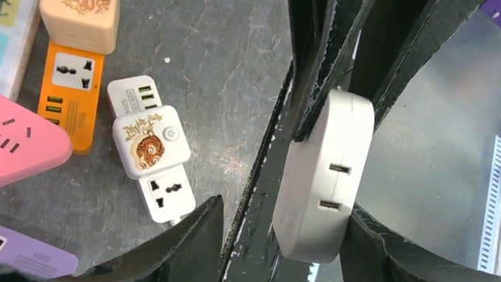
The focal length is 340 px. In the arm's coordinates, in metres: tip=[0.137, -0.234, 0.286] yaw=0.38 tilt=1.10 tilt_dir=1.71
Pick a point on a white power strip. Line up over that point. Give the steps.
White power strip: at (326, 159)
Where the gripper would land: (280, 200)
Error right in the picture: about -0.003 m
Error up in the picture: about 0.012 m
Picture right, in the arm's axes = (cos(yaw), sin(yaw)) = (cos(0.38), sin(0.38)) = (0.929, 0.371)
Picture up, in the arm's axes = (-sin(yaw), cos(yaw)) = (-0.371, 0.929)
Move = error right * picture right + error up * picture up = -0.003 * (0.929, 0.371) + 0.012 * (-0.371, 0.929) = (-0.007, 0.010) m
New position = tip + move = (0.137, -0.234) + (-0.007, 0.010) = (0.130, -0.224) m
Distance to move = sqrt((-0.007)^2 + 0.010^2) = 0.012 m
Lined up already (within 0.02 m)? 0.012 < 0.02, so yes
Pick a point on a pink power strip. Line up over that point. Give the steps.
Pink power strip: at (7, 145)
Where the gripper would land: (280, 200)
Error right in the picture: about -0.140 m
Error up in the picture: about 0.043 m
Picture right, in the arm's axes = (cos(yaw), sin(yaw)) = (cos(0.38), sin(0.38)) = (0.929, 0.371)
Picture up, in the arm's axes = (-sin(yaw), cos(yaw)) = (-0.371, 0.929)
Move = error right * picture right + error up * picture up = -0.140 * (0.929, 0.371) + 0.043 * (-0.371, 0.929) = (-0.146, -0.012) m
New position = tip + move = (0.137, -0.234) + (-0.146, -0.012) = (-0.009, -0.246) m
Distance to move = sqrt((-0.146)^2 + (-0.012)^2) = 0.146 m
Lined up already (within 0.02 m)? 0.146 >= 0.02, so no
